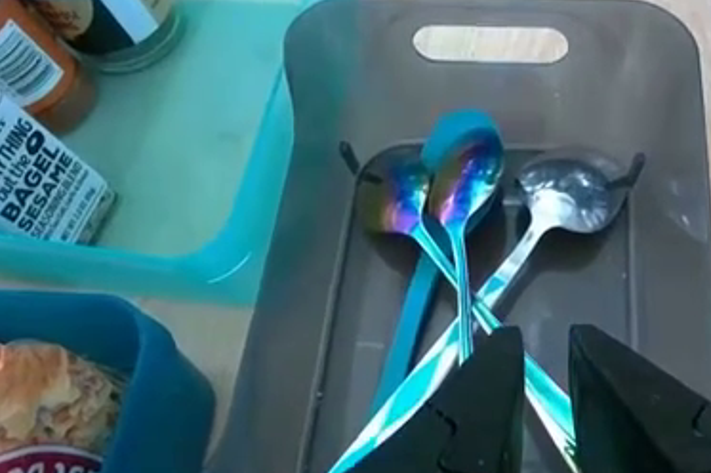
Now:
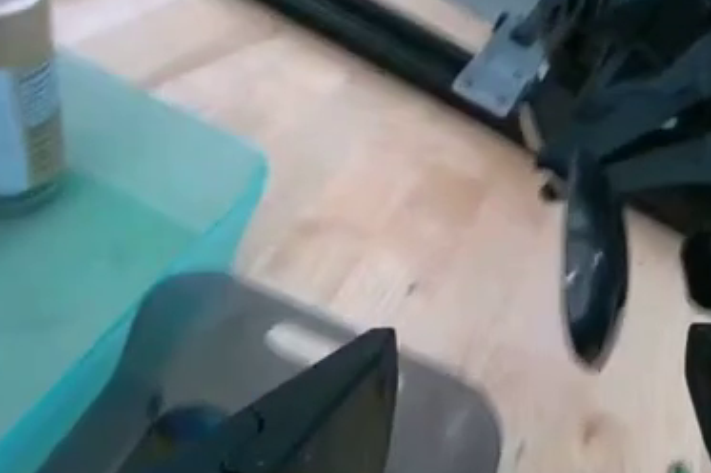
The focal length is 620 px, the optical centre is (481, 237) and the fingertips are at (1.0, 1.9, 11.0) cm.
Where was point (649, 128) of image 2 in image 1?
out of view
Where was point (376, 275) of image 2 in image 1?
out of view
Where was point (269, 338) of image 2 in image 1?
[419, 42]
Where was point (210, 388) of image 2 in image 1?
[393, 124]
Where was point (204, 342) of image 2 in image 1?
[362, 78]
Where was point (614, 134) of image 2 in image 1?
out of view
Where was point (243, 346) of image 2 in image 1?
[398, 65]
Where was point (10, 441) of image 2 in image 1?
[231, 229]
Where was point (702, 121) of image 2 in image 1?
out of view
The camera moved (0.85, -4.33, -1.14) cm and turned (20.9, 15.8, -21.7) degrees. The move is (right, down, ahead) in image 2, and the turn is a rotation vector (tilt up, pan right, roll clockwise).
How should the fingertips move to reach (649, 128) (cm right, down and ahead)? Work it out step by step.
Match in image 1: out of view, so can't triangulate
Estimated depth ≈ 17.4 cm
Right of the camera = (x − centre x) × depth / focal length = (649 − 481) × 17.4 / 620 = 4.7 cm
Down from the camera = (y − centre y) × depth / focal length = (128 − 237) × 17.4 / 620 = -3.1 cm
Offset = (right, down, depth) − fingertips = (4.7, -3.1, 17.4) − (1.0, 1.9, 11.0) = (3.7, -5.0, 6.4) cm
Would closing now pinch that exact spot? no
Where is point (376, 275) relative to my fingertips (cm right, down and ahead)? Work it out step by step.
Match in image 1: out of view, so can't triangulate
Estimated depth ≈ 36.4 cm
Right of the camera = (x − centre x) × depth / focal length = (376 − 481) × 36.4 / 620 = -6.2 cm
Down from the camera = (y − centre y) × depth / focal length = (275 − 237) × 36.4 / 620 = 2.2 cm
Offset = (right, down, depth) − fingertips = (-6.2, 2.2, 36.4) − (1.0, 1.9, 11.0) = (-7.2, 0.3, 25.4) cm
Would closing now pinch that exact spot? no
